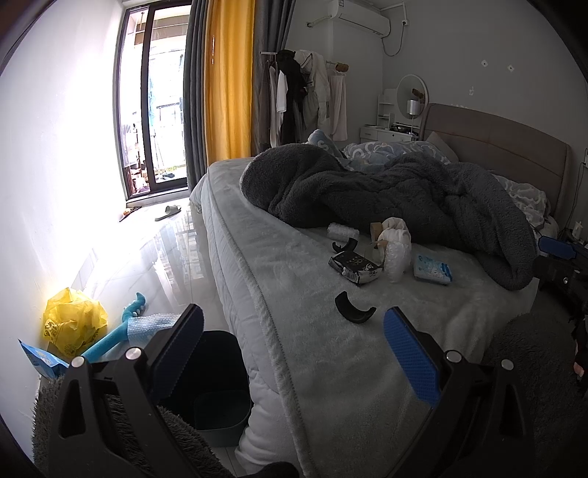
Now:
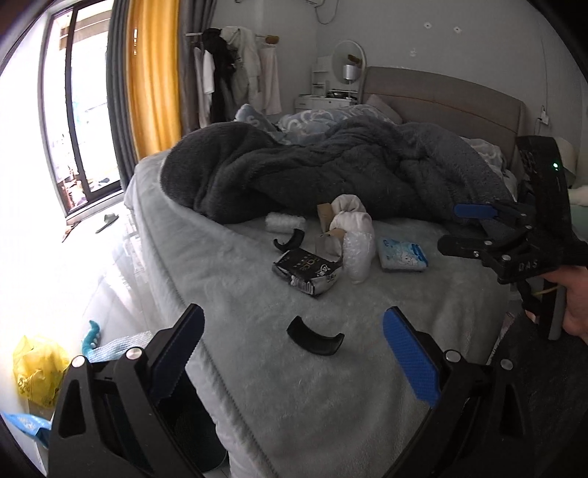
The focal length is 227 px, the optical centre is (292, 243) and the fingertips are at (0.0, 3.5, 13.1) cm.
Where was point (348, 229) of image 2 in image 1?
[391, 240]
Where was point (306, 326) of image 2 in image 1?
[349, 301]
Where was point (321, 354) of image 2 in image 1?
[356, 322]
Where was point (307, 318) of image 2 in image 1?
[351, 298]
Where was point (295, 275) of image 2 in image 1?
[346, 267]
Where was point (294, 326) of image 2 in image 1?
[340, 297]
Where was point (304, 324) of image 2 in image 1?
[348, 299]
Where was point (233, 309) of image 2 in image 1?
[295, 284]
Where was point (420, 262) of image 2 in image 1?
[446, 277]
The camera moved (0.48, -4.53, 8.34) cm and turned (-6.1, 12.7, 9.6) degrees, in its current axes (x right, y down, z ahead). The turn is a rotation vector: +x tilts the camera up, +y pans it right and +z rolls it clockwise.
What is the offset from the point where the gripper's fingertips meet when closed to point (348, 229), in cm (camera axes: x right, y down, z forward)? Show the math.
Same point in image 1: (391, 240)
Lens distortion: small
Without the rotation = (391, 240) rotated by (6.1, -12.7, -9.6) degrees = (333, 205)
Parallax in y = 205 - 229 = -24 px
Pixels from centre = 205 - 243 = -38 px
Depth = (focal length · move down - pixels from centre · move ahead) / parallax = (227 · (-4.53) - (-38) · 8.34) / (-24) = (-1028.31 - (-316.92)) / (-24) = -711.39 / (-24) = 29.6 cm
Right of the camera ≈ 7.6 cm
Down from the camera ≈ -1.9 cm
From the fingertips = (right, down, depth) - fingertips = (7.6, -1.9, 29.6) - (0.0, 3.5, 13.1) = (7.6, -5.4, 16.5) cm
Between the fingers? no
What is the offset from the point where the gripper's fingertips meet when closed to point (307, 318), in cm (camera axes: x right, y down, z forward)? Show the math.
Same point in image 1: (351, 298)
Lens distortion: small
Without the rotation = (351, 298) rotated by (6.1, -12.7, -9.6) degrees = (305, 266)
Parallax in y = 266 - 318 = -52 px
Pixels from centre = 266 - 243 = 23 px
Depth = (focal length · move down - pixels from centre · move ahead) / parallax = (227 · (-4.53) - 23 · 8.34) / (-52) = (-1028.31 - 191.82) / (-52) = -1220.13 / (-52) = 23.5 cm
Right of the camera ≈ 1.7 cm
Down from the camera ≈ 8.0 cm
From the fingertips = (right, down, depth) - fingertips = (1.7, 8.0, 23.5) - (0.0, 3.5, 13.1) = (1.7, 4.5, 10.4) cm
Between the fingers? no
